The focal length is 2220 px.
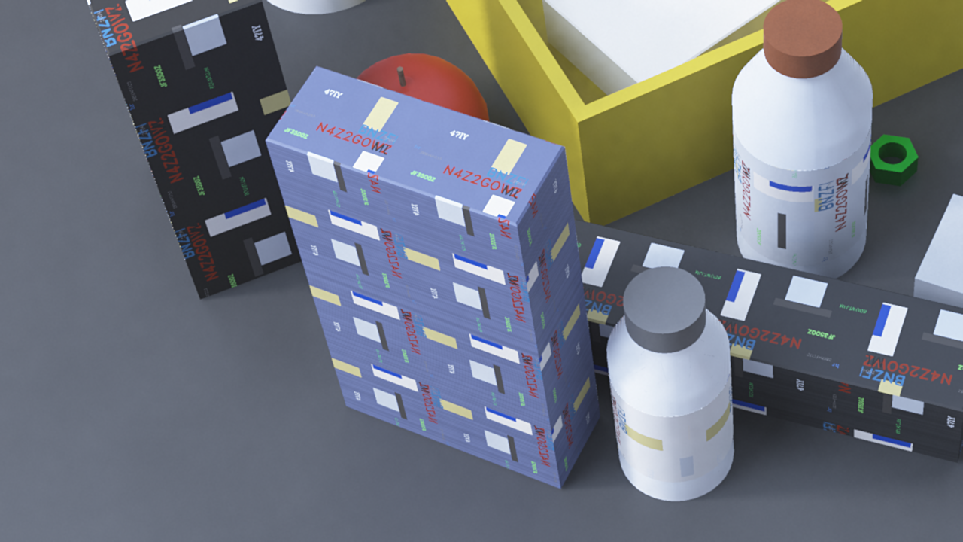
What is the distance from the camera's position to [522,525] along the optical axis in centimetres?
88.9

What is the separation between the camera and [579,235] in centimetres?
92.0

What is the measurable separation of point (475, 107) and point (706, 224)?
11.3 centimetres

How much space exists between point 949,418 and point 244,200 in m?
0.303

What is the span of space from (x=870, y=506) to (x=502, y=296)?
0.187 m

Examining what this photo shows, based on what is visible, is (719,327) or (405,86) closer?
(719,327)

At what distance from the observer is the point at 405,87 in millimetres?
948

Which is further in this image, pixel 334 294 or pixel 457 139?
pixel 334 294

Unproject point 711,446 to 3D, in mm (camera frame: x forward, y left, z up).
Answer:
(862, -89, -68)

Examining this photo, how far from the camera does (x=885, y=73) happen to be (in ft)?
3.205

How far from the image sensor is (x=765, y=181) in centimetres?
89.1

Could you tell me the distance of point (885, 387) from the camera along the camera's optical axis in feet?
2.824

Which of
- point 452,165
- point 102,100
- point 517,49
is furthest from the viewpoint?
point 102,100

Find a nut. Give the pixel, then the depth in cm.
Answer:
(894, 150), 97.1 cm

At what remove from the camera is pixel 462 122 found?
2.562 ft

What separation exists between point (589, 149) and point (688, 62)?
2.14 inches

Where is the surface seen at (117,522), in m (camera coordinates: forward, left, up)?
(0.911, 0.149, -0.103)

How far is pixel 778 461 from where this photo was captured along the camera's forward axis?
893mm
